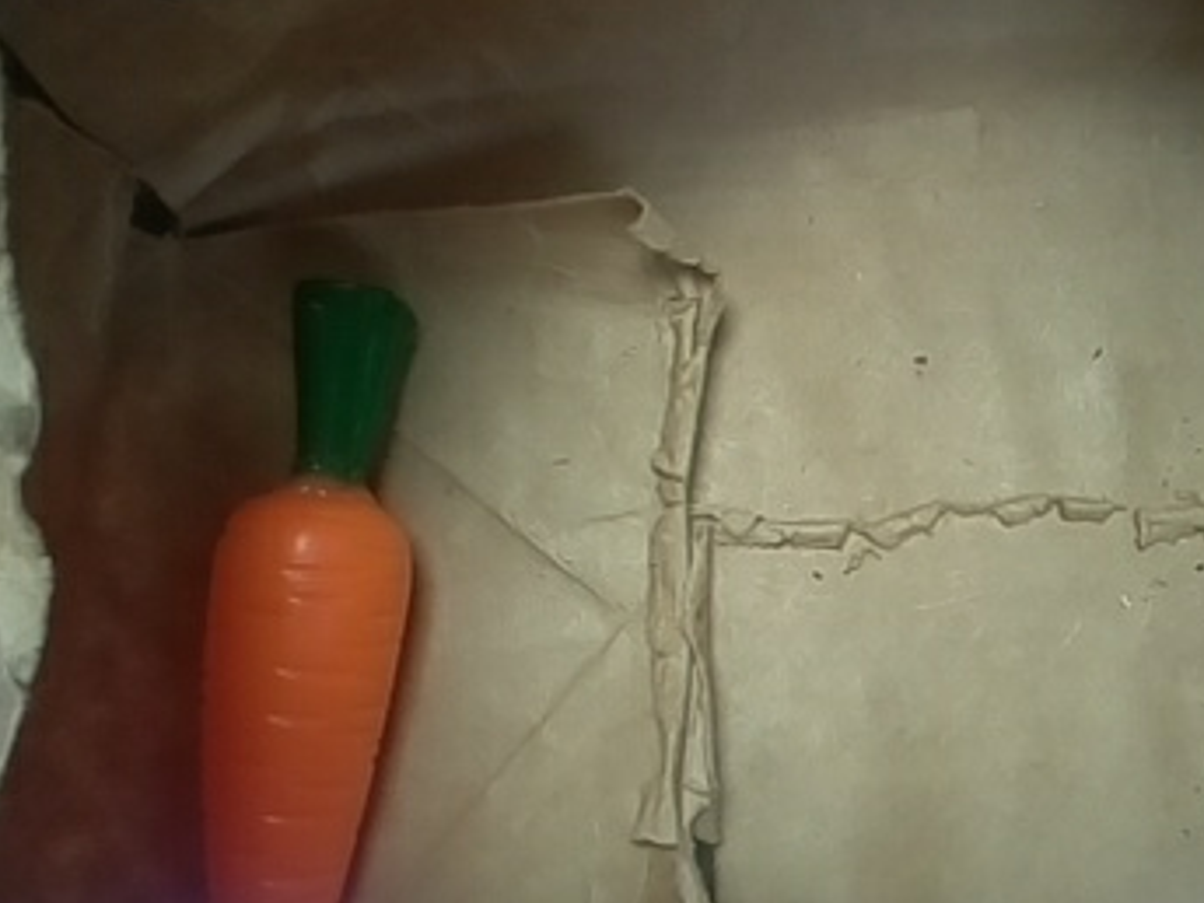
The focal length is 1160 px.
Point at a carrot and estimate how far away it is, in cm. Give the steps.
Pixel: (309, 561)
Endpoints: (212, 594), (402, 626)
Span in the image = sqrt((402 - 212)^2 + (626 - 594)^2) = 193 px
Real span: about 2.9 cm
Distance = focal length * real span / span in the image = 1160 * 2.9 / 193 = 17.4 cm
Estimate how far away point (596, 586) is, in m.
0.197
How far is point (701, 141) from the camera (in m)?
0.203
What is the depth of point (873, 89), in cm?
20.1
